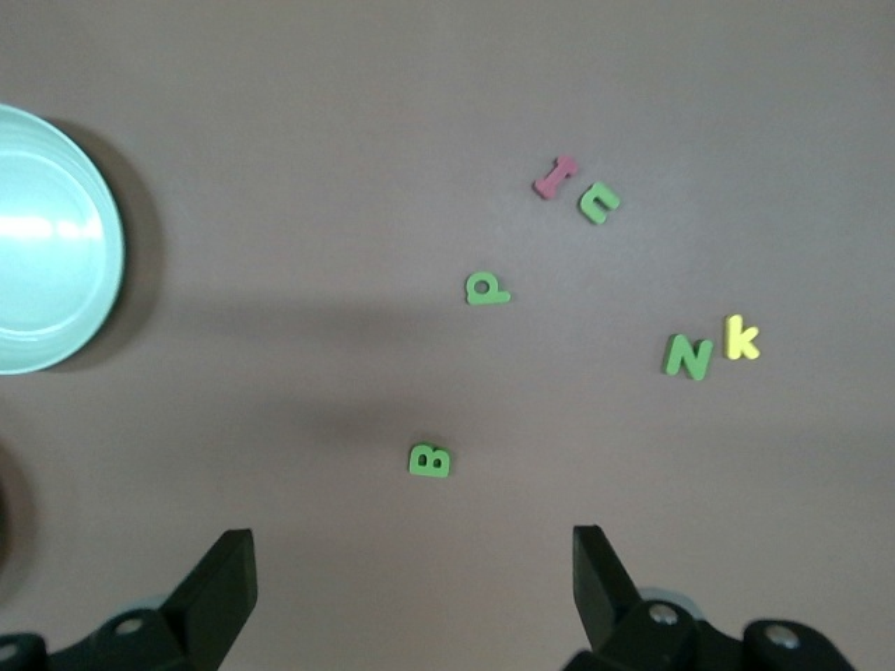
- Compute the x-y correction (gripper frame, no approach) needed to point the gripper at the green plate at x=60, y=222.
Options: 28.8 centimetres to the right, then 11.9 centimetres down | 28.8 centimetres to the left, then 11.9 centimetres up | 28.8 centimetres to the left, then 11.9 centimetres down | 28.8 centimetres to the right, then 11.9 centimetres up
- 28.8 centimetres to the left, then 11.9 centimetres up
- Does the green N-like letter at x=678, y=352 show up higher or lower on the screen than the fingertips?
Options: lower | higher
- higher
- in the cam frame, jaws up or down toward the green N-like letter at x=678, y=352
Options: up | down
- up
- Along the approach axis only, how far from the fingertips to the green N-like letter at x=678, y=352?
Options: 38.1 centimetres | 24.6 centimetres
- 24.6 centimetres
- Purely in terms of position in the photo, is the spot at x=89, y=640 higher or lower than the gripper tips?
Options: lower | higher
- lower
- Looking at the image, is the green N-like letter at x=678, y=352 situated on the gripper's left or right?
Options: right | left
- right
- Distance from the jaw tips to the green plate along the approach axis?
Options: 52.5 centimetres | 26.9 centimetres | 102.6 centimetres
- 26.9 centimetres
